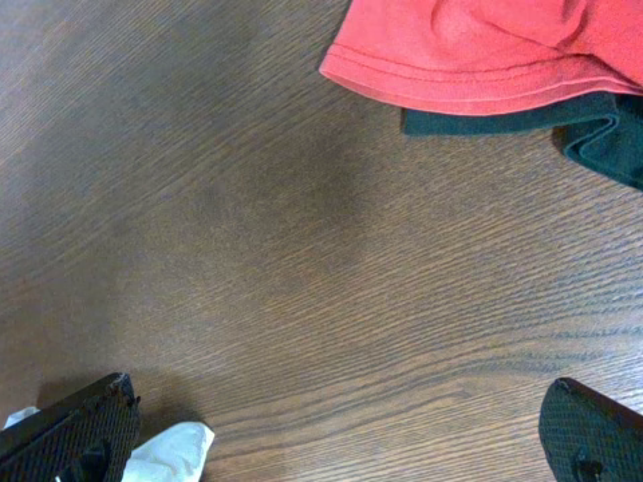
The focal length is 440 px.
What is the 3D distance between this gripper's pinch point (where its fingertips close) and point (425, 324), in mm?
141

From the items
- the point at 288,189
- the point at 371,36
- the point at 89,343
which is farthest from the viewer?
the point at 89,343

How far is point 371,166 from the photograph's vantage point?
0.235 metres

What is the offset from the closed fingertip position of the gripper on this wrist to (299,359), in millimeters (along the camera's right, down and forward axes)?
(-16, 35, 162)

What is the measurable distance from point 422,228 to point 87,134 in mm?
253

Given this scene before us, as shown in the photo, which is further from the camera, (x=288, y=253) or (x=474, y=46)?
(x=288, y=253)

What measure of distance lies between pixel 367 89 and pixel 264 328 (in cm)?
15.1

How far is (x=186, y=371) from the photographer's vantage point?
292 millimetres

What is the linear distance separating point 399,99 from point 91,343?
28.0 cm

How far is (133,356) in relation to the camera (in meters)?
0.312

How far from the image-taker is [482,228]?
0.697ft

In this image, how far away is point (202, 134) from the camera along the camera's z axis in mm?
279

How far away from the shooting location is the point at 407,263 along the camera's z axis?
0.228m

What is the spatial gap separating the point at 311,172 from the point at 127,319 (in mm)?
174

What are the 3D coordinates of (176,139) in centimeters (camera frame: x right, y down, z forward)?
(-9.5, -6.6, 28.9)

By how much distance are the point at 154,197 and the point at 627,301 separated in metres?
0.278

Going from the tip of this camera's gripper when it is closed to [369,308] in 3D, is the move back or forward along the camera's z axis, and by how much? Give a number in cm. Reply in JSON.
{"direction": "forward", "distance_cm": 14.3}

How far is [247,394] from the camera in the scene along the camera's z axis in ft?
0.896

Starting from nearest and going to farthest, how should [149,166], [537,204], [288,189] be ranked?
[537,204]
[288,189]
[149,166]

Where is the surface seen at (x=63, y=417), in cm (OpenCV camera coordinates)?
(-4.2, 2.9, 7.3)

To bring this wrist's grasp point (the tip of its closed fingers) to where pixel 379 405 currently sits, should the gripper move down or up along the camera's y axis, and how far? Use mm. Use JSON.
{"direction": "down", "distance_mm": 56}

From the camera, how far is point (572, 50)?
181mm

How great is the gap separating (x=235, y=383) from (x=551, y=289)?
7.55 inches

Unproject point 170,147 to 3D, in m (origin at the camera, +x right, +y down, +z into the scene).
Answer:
(-0.099, -0.062, 0.291)

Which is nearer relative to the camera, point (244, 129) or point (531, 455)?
point (531, 455)

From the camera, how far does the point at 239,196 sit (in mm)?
270

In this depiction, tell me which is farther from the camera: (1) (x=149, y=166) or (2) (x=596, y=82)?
(1) (x=149, y=166)
